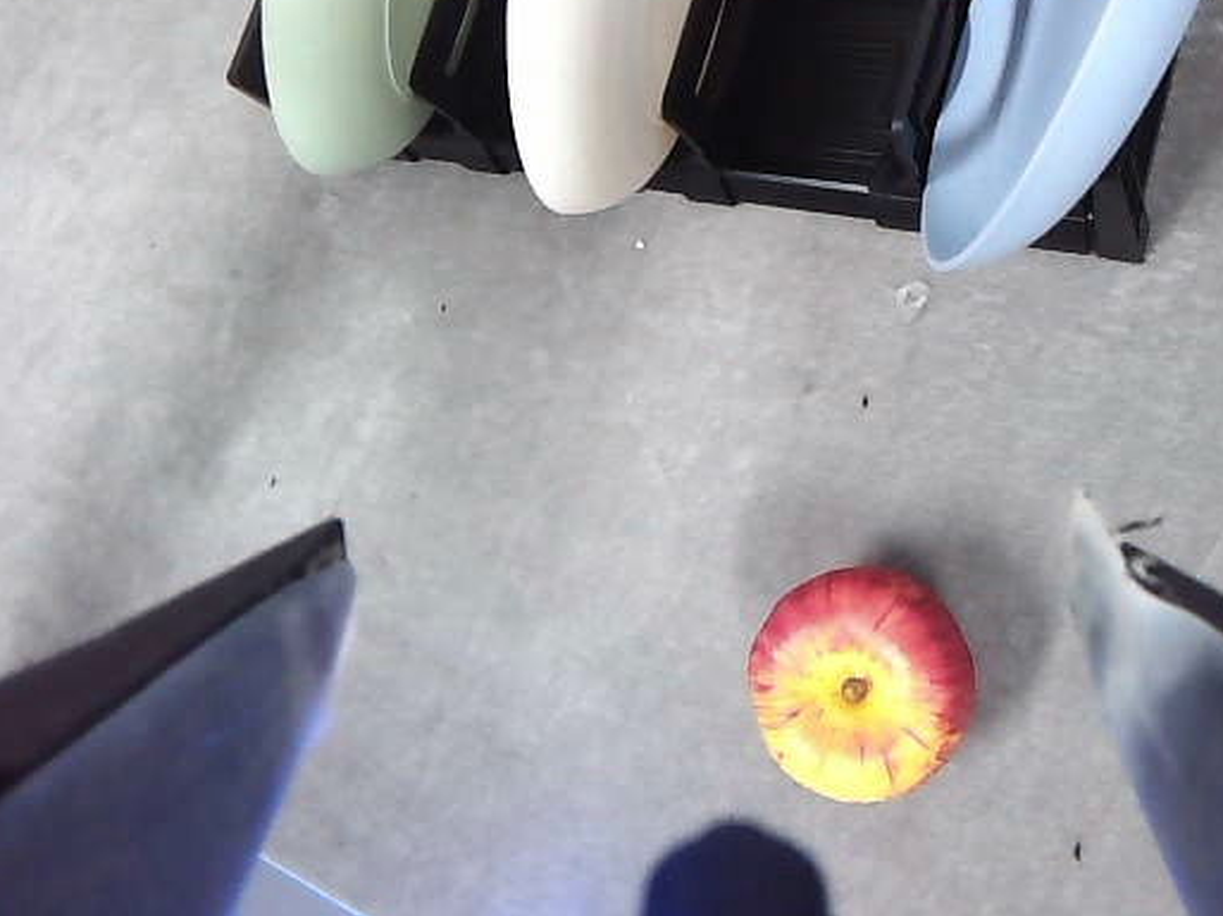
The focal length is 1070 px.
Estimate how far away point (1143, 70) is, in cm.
24.6
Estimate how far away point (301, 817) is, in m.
0.468
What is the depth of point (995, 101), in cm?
40.3
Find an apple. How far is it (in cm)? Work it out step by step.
Location: (861, 669)
Edge pixels: (764, 733), (962, 634)
Size in the image = √((962 - 764)² + (733 - 634)²) = 221 px
Actual size ≈ 6.9 cm
Depth = focal length × actual size / size in the image = 1070 × 6.9 / 221 = 33.4 cm
